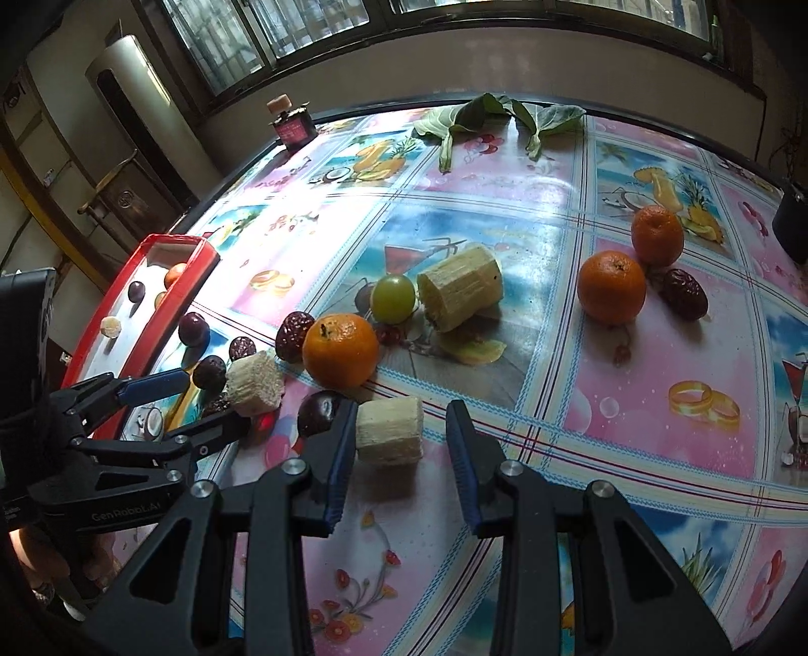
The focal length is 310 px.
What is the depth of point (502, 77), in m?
0.710
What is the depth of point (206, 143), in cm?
138.1
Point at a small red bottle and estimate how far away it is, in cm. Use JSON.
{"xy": [296, 128], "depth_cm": 37.2}
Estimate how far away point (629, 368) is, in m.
0.117
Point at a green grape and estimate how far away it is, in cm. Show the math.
Position in the image: (394, 292)
Endpoints: (393, 275), (393, 324)
Size in pixels = 324 - 275 = 49 px
Physical size ≈ 2.5 cm
Distance from the camera = focal length × physical size / size in pixels = 310 × 2.5 / 49 = 15.8 cm
